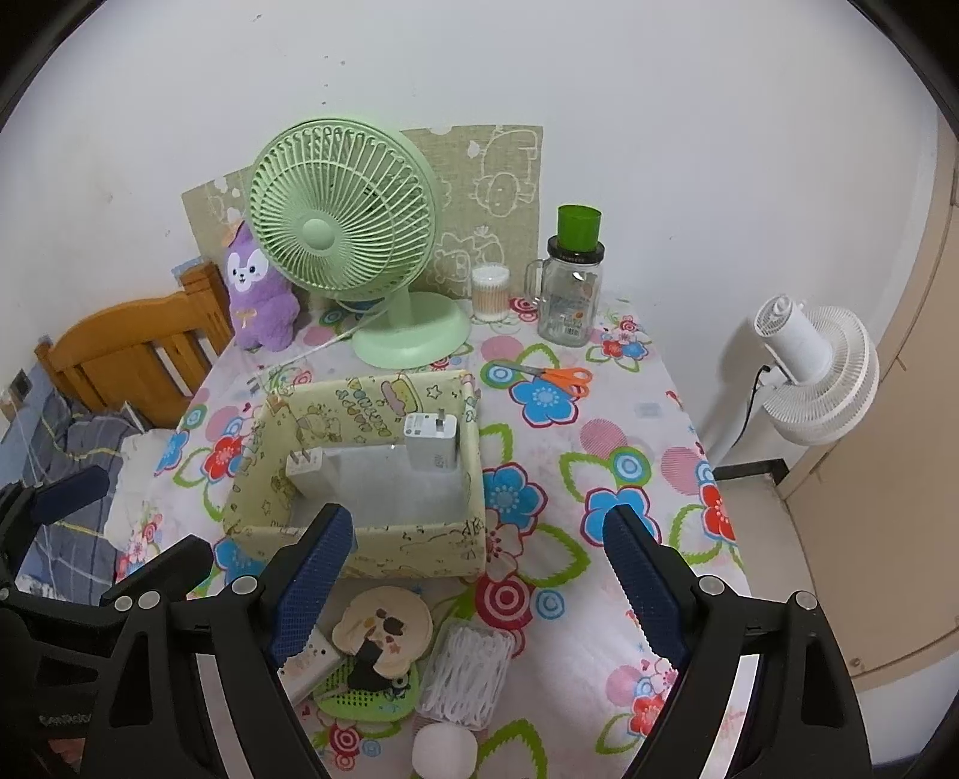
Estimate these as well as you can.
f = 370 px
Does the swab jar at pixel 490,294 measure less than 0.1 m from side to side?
Yep
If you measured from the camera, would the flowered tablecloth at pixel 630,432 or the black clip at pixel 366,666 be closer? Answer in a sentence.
Out of the flowered tablecloth at pixel 630,432 and the black clip at pixel 366,666, closest to the camera is the black clip.
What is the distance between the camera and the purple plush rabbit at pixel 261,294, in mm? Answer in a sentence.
The purple plush rabbit at pixel 261,294 sits 465 mm from the camera.
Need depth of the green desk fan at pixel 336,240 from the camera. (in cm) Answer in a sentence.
The estimated depth of the green desk fan at pixel 336,240 from the camera is 30.4 cm.
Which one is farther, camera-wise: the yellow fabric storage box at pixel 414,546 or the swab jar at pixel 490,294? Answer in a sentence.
Of the yellow fabric storage box at pixel 414,546 and the swab jar at pixel 490,294, the camera is farther from the swab jar.
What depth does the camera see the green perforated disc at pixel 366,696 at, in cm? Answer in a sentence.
The green perforated disc at pixel 366,696 appears at a camera distance of 21.4 cm.
